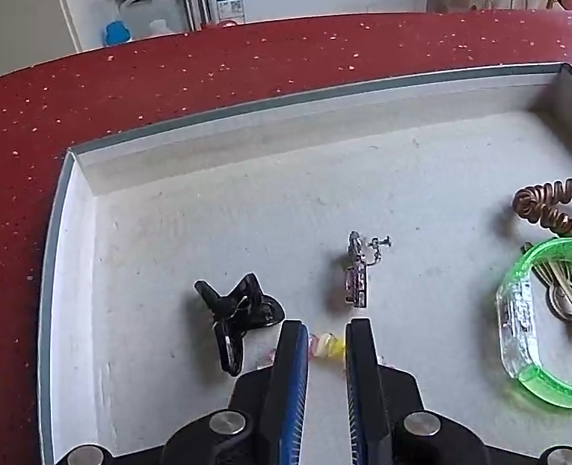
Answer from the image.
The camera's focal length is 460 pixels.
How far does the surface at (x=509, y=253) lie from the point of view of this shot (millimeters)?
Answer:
Around 195 millimeters.
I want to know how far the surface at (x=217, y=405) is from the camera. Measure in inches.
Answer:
Around 6.6 inches.
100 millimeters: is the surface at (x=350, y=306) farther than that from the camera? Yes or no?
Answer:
Yes.
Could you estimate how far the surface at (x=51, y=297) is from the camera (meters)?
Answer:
Around 0.169 meters.
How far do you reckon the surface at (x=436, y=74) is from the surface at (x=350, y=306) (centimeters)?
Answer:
Around 13.2 centimeters.
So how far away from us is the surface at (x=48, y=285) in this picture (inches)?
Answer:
Around 6.6 inches.
